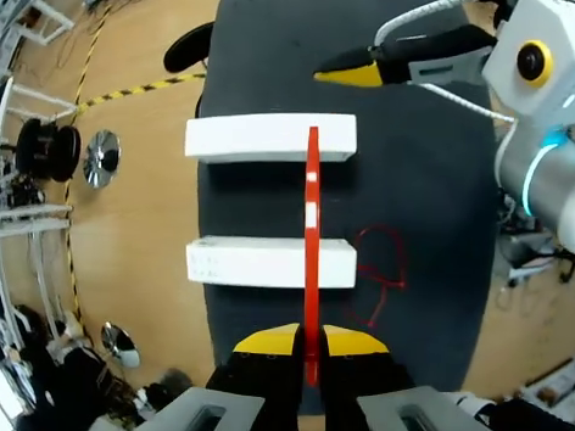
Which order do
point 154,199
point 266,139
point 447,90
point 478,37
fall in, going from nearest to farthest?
point 478,37 → point 266,139 → point 447,90 → point 154,199

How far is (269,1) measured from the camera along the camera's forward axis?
1.555ft

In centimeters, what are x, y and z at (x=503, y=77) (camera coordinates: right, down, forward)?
(11.9, -8.0, 9.1)

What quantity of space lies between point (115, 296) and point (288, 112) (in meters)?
1.65

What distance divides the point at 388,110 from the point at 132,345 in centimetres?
197.4

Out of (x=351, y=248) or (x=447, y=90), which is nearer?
(x=351, y=248)

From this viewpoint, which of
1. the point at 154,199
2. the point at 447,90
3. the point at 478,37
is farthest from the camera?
the point at 154,199

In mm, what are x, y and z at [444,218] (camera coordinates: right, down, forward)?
(337, 7, 486)

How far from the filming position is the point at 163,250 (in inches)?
52.61

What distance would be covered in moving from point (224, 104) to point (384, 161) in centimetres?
35.3

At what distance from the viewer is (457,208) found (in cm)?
48.2

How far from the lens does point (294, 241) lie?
0.48m

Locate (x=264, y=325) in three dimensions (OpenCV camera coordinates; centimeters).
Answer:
(-5.3, 23.8, 52.3)

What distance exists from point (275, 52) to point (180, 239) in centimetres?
111.2

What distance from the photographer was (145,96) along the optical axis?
128.7 cm

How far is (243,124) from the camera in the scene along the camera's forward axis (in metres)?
0.39

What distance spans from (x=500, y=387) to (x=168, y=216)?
2904 millimetres

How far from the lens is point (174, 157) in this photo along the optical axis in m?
1.30

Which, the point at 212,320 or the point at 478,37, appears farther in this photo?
the point at 212,320

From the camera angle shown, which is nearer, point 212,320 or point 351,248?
point 351,248

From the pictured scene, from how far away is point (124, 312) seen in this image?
1.40m

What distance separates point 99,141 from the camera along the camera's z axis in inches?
51.38

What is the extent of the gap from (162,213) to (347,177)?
45.83 inches
